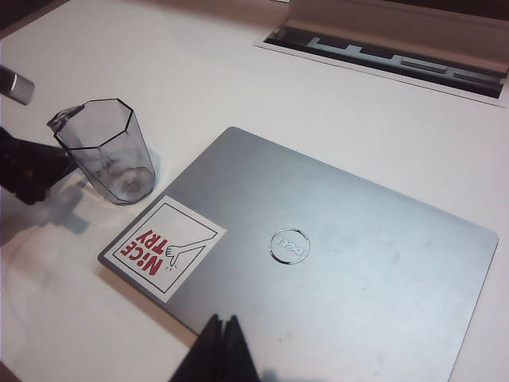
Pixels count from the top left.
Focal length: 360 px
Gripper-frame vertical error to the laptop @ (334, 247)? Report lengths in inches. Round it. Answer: down 6
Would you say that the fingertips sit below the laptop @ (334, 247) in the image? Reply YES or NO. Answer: YES.
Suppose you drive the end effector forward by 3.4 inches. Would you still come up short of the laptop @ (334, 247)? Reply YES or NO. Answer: YES.
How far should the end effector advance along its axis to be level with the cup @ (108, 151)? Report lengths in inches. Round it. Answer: 10
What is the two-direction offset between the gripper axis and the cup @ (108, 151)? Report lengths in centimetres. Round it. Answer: left 15 and down 7
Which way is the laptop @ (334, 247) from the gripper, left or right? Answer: right
